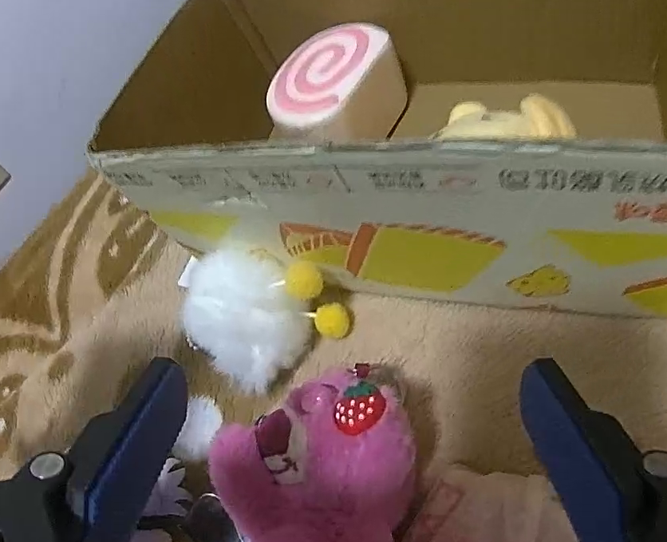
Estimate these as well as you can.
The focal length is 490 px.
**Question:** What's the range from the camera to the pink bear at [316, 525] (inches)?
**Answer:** about 5.5 in

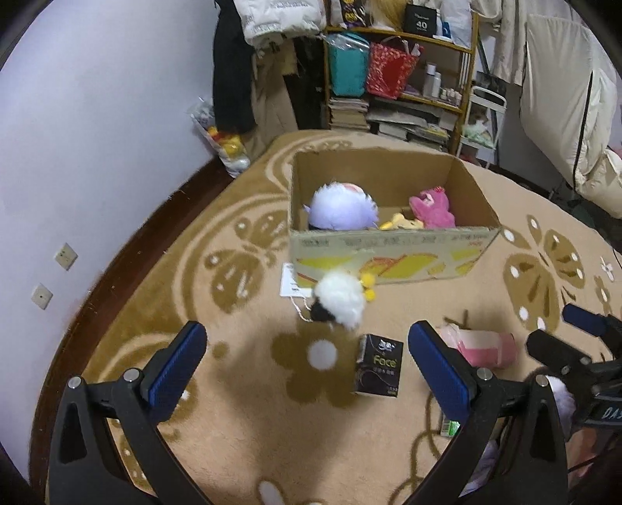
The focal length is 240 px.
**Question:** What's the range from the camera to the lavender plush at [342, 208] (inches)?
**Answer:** about 9.5 in

